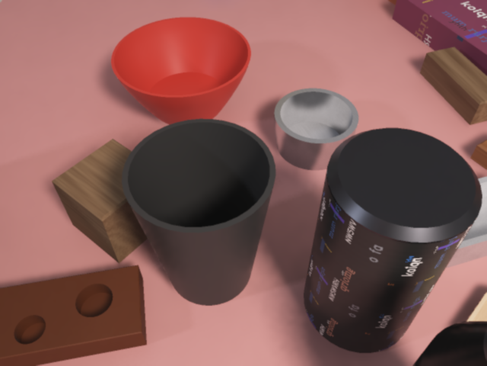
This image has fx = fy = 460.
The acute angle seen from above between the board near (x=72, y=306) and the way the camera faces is 80 degrees.
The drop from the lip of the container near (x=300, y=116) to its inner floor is 0.030m.
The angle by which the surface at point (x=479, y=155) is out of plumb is 0 degrees.
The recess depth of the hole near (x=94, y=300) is 0.012m.
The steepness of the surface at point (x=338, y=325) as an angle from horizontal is 90 degrees.
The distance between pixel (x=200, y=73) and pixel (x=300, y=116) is 0.109m.
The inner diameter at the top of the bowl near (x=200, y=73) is 0.110m.
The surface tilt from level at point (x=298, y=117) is 82 degrees.
